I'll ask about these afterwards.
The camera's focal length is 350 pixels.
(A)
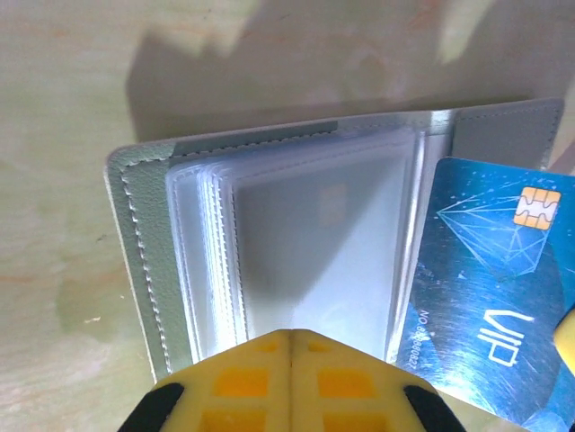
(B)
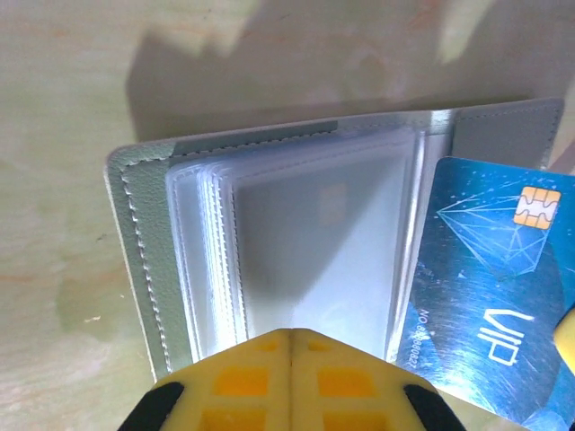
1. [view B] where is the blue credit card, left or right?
right
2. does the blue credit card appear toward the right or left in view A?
right
